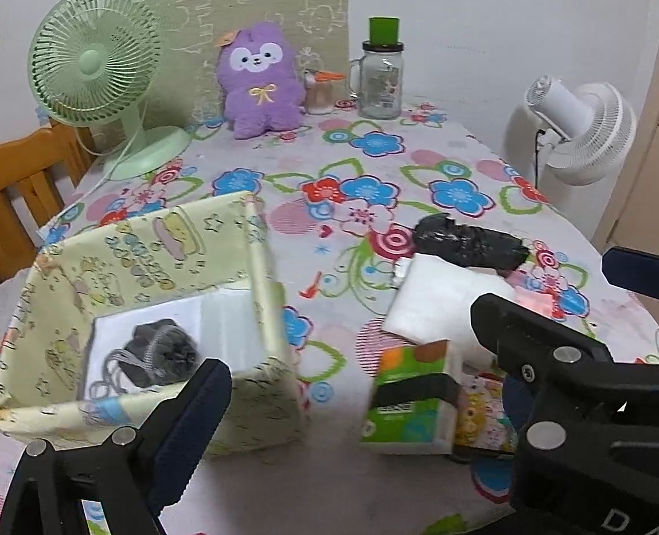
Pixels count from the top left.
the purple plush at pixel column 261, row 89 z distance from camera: 521 mm
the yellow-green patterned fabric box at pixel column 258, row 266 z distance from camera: 196 mm
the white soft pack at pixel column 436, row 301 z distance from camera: 255 mm
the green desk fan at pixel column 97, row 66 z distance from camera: 337 mm
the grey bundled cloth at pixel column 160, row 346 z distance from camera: 221 mm
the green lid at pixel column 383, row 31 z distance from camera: 485 mm
